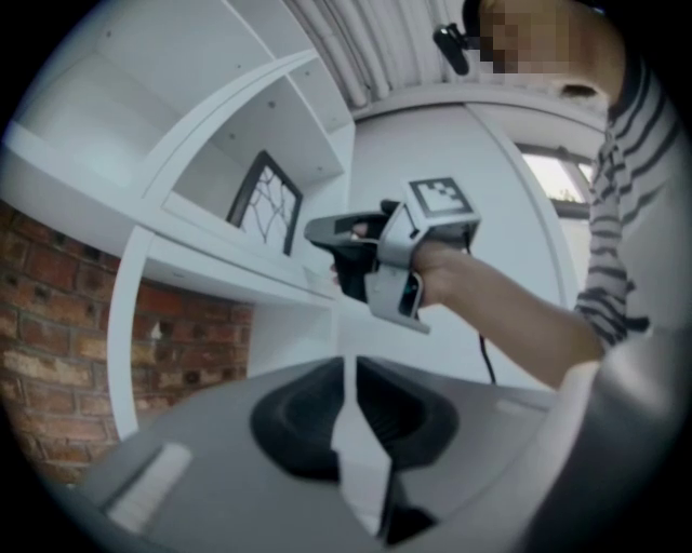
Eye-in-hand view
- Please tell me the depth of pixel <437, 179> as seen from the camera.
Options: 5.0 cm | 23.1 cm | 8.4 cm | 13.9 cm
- 13.9 cm
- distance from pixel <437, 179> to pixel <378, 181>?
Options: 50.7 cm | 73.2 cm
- 73.2 cm
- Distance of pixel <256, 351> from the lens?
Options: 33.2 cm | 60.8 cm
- 33.2 cm
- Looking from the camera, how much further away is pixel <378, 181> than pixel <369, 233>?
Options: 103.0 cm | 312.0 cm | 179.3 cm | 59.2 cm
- 59.2 cm
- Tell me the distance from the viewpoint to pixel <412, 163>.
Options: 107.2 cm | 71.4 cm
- 71.4 cm
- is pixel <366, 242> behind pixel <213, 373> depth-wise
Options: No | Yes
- No
